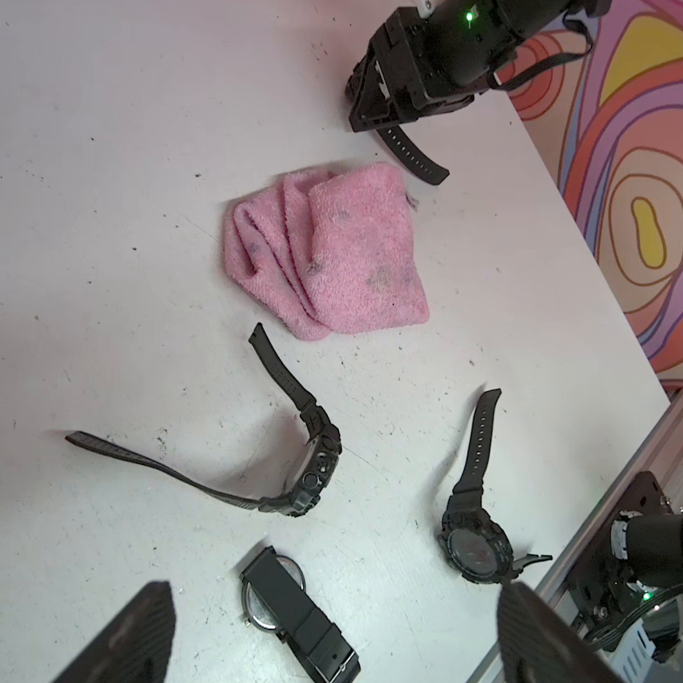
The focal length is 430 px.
whats the distance to the soft pink cloth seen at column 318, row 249 from the gripper fingers
Measure in cm.
=> 24.8 cm
